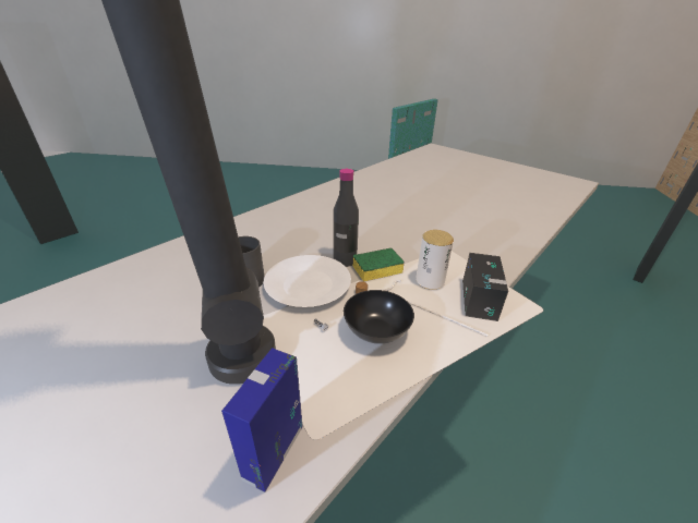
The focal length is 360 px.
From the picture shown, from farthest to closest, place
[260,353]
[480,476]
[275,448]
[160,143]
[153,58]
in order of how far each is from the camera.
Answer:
[480,476]
[260,353]
[275,448]
[160,143]
[153,58]

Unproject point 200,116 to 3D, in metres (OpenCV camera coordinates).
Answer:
(-0.163, -0.159, 0.391)

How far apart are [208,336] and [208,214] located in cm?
18.9

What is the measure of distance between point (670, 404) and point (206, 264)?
6.028 ft

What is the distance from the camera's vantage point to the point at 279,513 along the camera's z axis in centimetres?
43.5

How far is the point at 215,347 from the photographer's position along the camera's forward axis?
606mm

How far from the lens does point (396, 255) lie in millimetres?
857

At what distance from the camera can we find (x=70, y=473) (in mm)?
468

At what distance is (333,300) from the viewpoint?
73.8cm

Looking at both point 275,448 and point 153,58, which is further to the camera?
point 275,448

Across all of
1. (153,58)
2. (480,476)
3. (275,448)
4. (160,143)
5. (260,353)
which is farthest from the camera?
(480,476)

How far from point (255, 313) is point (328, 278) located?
0.316 meters

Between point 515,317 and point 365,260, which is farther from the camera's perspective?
point 365,260

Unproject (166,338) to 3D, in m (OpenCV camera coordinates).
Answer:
(-0.341, 0.143, 0.668)

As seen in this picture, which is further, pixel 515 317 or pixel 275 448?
pixel 515 317

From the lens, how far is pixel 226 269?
0.490m

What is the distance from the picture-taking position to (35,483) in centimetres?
45.7

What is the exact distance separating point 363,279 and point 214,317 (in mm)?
387

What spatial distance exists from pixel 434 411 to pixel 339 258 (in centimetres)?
85.3

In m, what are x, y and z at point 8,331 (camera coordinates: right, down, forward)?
(-0.641, 0.132, 0.673)

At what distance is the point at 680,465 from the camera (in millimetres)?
1226

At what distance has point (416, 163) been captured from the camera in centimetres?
152.7

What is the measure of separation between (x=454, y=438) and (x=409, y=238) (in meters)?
0.789
